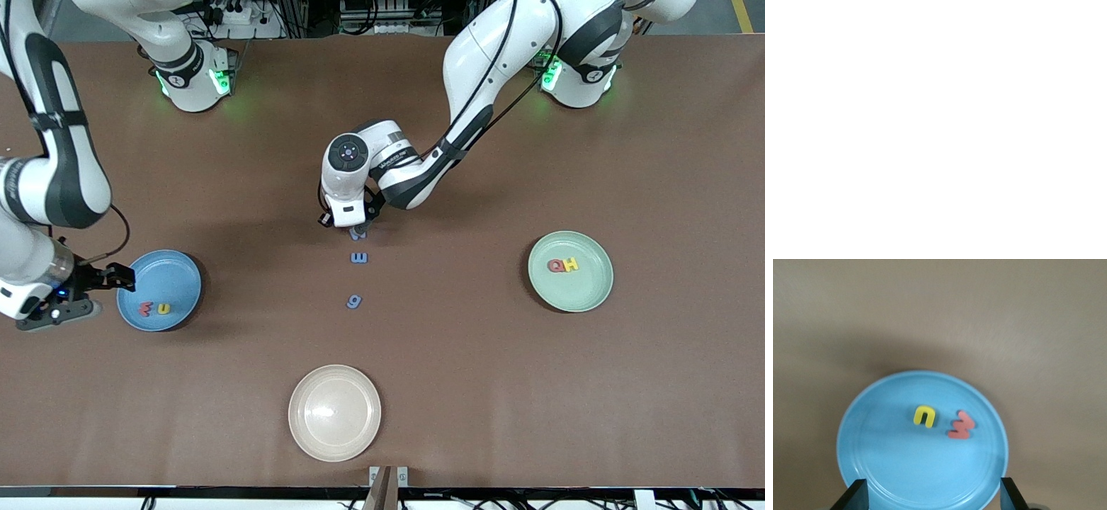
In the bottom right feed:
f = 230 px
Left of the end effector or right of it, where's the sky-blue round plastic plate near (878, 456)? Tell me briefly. That's left.
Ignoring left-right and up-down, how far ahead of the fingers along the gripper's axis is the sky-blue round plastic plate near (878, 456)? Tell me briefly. Estimated 11.4 cm.
